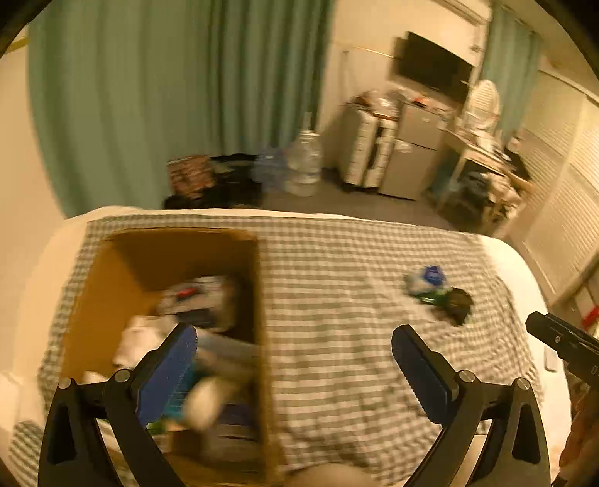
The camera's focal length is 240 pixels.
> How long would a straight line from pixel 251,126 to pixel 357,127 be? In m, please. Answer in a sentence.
I'd say 0.89 meters.
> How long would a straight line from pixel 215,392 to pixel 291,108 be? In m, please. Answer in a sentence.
I'd say 1.99 meters.
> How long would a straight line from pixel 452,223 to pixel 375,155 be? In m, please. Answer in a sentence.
I'd say 0.90 meters.
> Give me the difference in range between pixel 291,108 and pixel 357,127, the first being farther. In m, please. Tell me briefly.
0.25 meters more distance.
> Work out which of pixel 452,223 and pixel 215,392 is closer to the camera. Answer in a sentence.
That would be pixel 215,392.
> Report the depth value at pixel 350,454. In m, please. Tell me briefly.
Approximately 0.22 meters.
